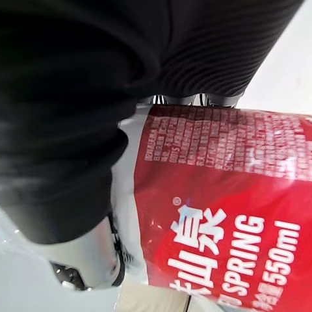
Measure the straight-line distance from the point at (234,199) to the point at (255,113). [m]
0.037

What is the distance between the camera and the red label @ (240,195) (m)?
0.065

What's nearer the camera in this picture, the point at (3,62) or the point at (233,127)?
point at (3,62)

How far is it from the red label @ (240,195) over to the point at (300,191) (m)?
0.019

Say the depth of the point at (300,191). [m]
0.062

